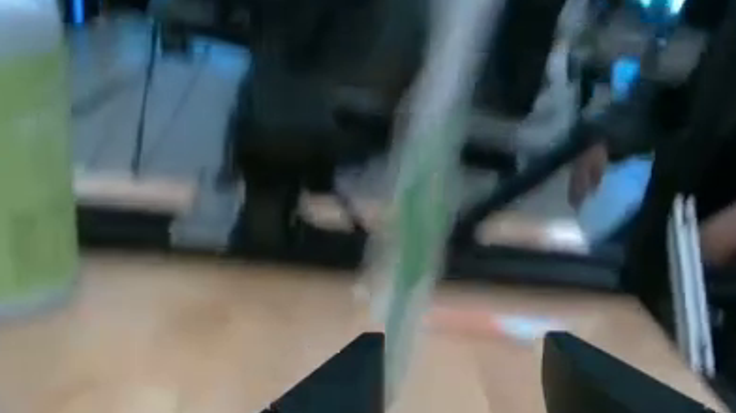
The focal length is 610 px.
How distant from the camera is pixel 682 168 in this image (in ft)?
1.713

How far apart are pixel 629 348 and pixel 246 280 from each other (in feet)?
1.074

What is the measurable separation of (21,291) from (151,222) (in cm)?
14.1

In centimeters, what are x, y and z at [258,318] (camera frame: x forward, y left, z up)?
(47.0, 8.4, -8.6)

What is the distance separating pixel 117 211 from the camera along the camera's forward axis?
575mm

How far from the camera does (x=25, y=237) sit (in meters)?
0.424

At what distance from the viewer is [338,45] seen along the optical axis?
0.179 metres

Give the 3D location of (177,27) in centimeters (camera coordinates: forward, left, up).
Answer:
(19.5, 5.8, 5.5)

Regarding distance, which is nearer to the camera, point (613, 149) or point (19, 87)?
point (19, 87)

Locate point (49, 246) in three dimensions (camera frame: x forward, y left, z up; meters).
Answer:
(0.443, 0.225, -0.029)

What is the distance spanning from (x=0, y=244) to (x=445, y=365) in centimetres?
31.5

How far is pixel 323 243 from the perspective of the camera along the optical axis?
0.557 metres

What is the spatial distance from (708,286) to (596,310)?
0.442 ft

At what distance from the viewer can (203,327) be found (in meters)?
0.449

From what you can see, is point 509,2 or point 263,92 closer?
point 509,2

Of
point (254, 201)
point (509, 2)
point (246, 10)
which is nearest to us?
point (509, 2)

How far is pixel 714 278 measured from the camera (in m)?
0.586

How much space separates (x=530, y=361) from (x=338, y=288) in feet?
0.563

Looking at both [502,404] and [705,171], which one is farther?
[705,171]

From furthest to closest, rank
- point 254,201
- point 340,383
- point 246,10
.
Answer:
point 254,201 → point 246,10 → point 340,383

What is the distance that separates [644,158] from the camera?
562 mm

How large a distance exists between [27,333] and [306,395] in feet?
1.355

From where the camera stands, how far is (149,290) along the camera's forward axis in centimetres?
48.8
